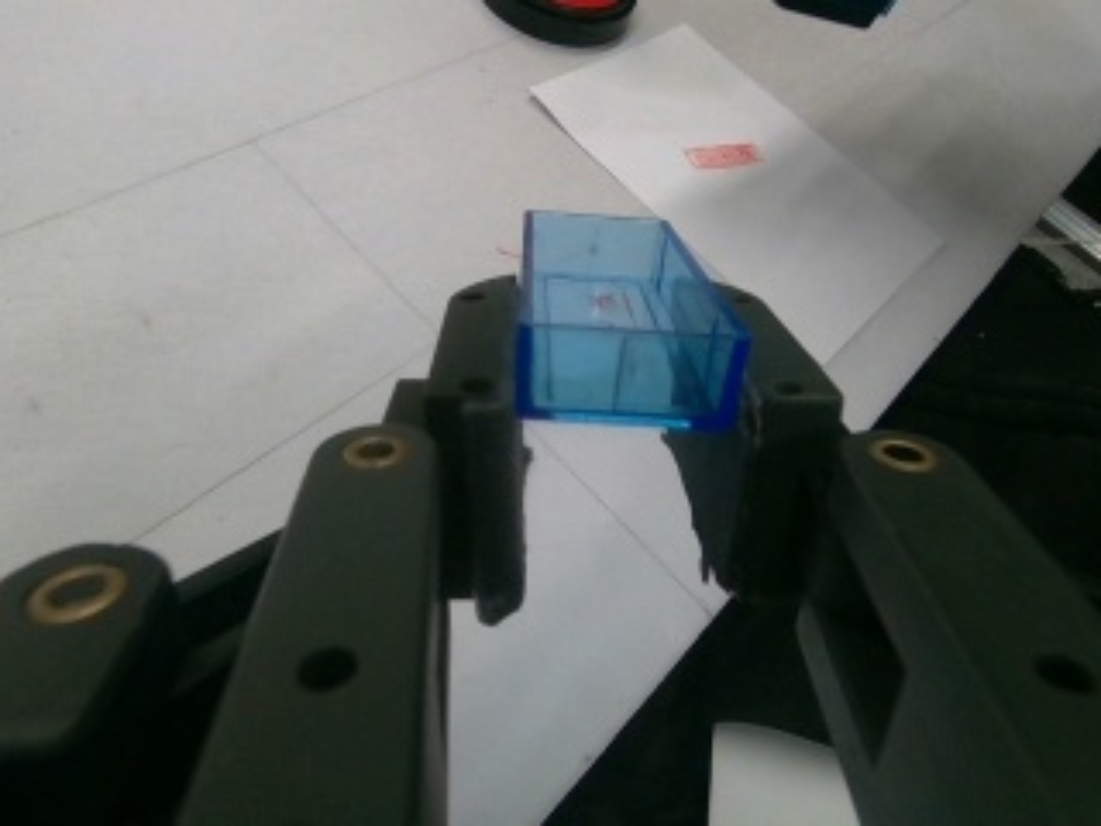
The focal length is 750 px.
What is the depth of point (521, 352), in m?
0.092
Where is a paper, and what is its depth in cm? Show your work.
Pixel: (793, 225)
Opposite edges: (602, 62), (881, 301)
Size in the image = sqrt((881 - 602)^2 + (301 - 62)^2) = 367 px
True size: about 14.7 cm
Depth = focal length * true size / size in the image = 750 * 14.7 / 367 = 30.0 cm
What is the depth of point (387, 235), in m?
0.231
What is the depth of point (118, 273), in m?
0.200
